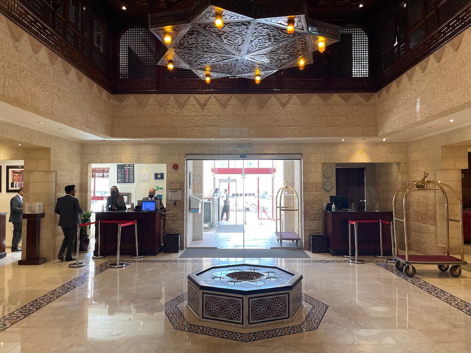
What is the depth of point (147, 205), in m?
8.492
